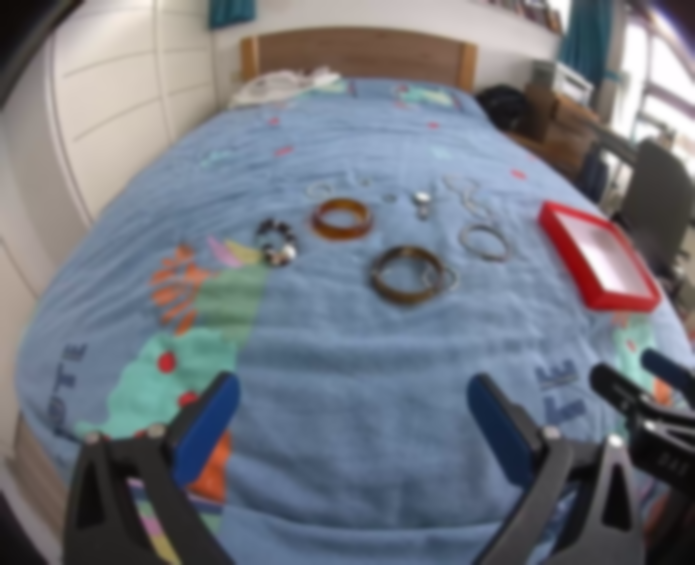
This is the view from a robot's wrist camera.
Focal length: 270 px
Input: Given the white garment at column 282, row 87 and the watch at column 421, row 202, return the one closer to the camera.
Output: The watch
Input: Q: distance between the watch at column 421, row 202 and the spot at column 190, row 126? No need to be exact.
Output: Around 167 cm
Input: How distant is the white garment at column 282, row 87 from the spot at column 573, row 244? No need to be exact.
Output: Around 145 cm
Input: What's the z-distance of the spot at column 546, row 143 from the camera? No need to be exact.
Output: Around 122 cm
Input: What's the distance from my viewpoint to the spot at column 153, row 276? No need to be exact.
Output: Around 27 cm
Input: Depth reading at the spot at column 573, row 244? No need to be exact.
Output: Around 28 cm
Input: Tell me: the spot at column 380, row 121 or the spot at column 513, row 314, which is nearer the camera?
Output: The spot at column 513, row 314
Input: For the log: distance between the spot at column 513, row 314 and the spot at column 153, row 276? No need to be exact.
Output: Around 42 cm
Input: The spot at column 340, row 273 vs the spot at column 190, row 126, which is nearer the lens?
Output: The spot at column 340, row 273
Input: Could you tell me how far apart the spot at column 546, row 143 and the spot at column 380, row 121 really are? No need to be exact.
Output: Around 138 cm
